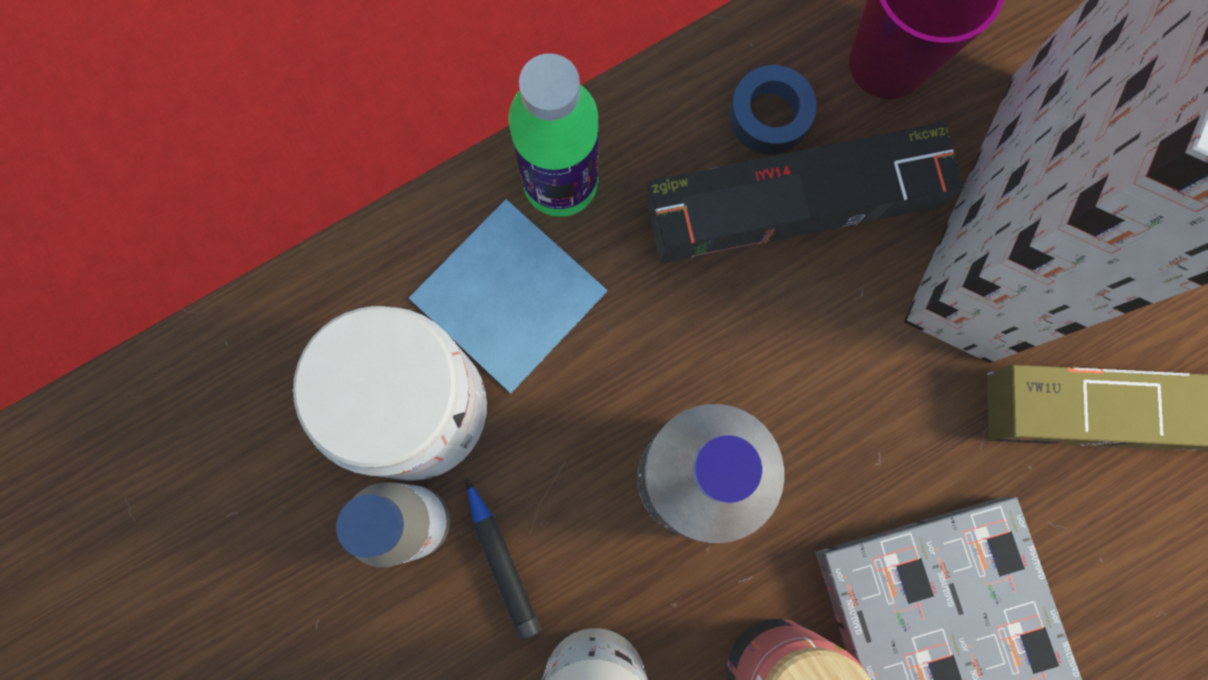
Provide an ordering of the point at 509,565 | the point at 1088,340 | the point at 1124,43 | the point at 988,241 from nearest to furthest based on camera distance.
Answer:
1. the point at 1124,43
2. the point at 988,241
3. the point at 509,565
4. the point at 1088,340

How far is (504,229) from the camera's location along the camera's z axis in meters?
0.593

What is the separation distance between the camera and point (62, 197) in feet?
4.848

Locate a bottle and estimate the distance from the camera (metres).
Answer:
(555, 136), 0.486 metres

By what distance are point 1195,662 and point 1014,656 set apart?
12.1 centimetres

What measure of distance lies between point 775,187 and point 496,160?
0.180m

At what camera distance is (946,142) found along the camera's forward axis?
22.39 inches

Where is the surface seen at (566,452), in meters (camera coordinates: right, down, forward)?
(-0.023, 0.070, 0.572)

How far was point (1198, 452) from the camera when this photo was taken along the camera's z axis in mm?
575

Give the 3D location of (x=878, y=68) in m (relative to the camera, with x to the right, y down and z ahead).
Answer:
(0.170, -0.169, 0.576)

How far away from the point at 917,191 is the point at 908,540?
209 mm

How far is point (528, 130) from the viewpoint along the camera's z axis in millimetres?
488

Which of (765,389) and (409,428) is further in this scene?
(765,389)

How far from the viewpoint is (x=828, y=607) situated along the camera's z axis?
1.826 ft

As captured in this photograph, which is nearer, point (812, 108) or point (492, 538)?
point (492, 538)

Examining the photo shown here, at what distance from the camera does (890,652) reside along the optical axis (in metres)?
0.529

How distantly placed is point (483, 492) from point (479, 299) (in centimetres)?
12.0

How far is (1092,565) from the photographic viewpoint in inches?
22.13
